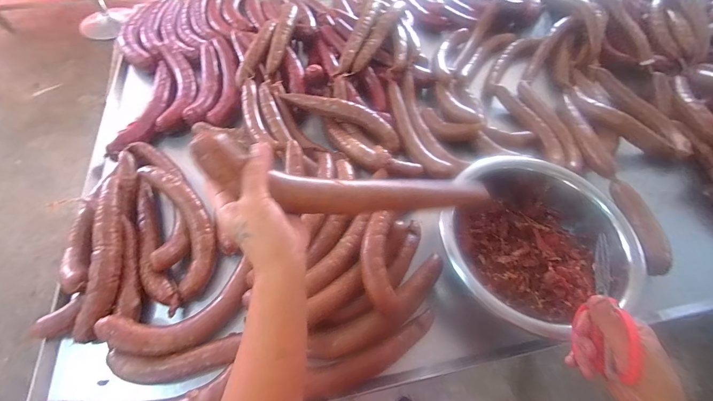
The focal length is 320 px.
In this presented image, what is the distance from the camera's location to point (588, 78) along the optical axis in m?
0.83

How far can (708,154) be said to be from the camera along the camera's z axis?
29.53 inches

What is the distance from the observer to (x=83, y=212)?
54.6 cm

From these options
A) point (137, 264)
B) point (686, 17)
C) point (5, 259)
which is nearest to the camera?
point (137, 264)

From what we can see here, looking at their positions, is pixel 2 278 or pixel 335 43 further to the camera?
pixel 2 278

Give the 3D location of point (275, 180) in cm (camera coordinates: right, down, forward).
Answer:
(-7.5, -1.9, 29.3)

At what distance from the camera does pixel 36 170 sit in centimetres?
162.0

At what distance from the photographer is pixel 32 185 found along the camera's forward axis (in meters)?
1.57

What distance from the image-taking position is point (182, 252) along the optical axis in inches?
20.46

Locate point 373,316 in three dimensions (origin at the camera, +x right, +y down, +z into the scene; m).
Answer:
(0.025, 0.172, 0.472)

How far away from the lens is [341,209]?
1.071 feet

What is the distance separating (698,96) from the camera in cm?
83.6

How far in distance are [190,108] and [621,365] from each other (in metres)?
0.80

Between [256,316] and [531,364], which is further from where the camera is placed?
[531,364]

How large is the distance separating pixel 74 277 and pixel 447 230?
0.56 m

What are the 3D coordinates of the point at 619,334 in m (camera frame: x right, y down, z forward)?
(0.267, 0.136, 0.321)

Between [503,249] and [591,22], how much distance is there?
0.72m

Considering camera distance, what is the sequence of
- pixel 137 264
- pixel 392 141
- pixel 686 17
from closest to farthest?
pixel 137 264 → pixel 392 141 → pixel 686 17

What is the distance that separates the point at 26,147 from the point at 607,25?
8.527 feet

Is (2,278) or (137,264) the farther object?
(2,278)

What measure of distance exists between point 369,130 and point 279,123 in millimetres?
186

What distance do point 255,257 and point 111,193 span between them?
40.8 centimetres

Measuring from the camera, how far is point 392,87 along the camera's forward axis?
0.74 m
